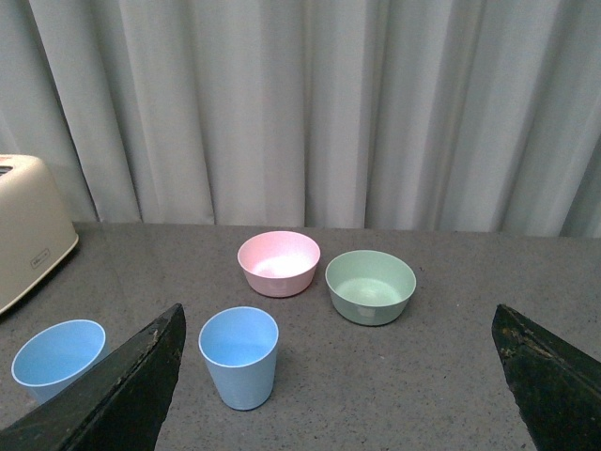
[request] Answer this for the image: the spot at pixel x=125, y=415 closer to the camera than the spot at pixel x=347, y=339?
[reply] Yep
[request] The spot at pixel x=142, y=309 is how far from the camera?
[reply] Roughly 20.2 in
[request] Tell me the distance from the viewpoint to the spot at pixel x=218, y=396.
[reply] Roughly 15.5 in
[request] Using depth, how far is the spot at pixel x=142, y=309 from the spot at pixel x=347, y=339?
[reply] Roughly 11.1 in
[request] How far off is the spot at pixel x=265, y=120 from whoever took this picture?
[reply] Roughly 23.4 in
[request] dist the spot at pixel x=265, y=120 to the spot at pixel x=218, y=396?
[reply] Roughly 15.9 in
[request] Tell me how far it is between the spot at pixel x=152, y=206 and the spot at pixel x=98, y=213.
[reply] Roughly 4.3 in
